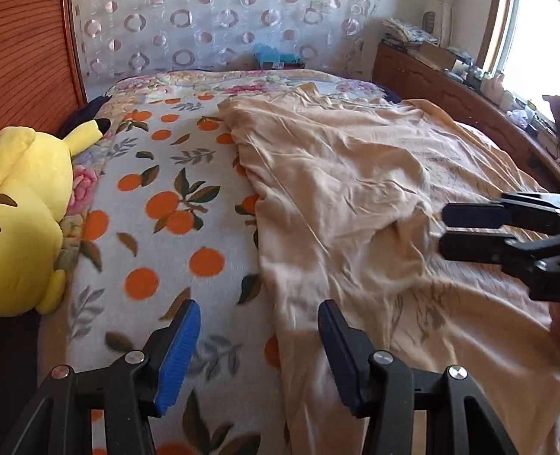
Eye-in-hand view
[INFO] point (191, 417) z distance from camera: 3.7 in
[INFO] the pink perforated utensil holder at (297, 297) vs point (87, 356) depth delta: not in frame
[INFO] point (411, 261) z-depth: 6.5 in
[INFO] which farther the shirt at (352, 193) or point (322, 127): point (322, 127)
